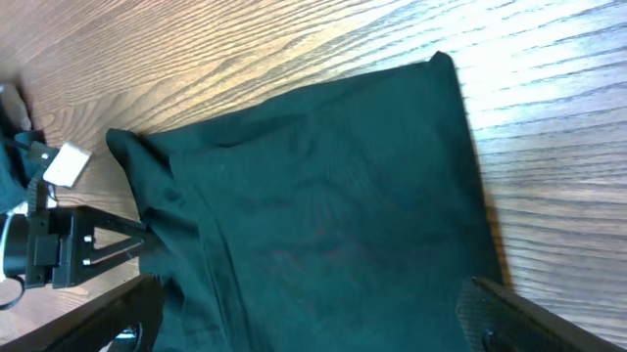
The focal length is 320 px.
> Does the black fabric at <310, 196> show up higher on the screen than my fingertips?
Yes.
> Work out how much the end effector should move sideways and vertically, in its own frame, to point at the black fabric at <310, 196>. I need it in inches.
It's 0.1 inches to the left and 1.9 inches down in the gripper's frame.
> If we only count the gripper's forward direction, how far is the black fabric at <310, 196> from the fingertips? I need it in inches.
About 5.9 inches along the axis.
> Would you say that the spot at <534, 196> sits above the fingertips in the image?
Yes.
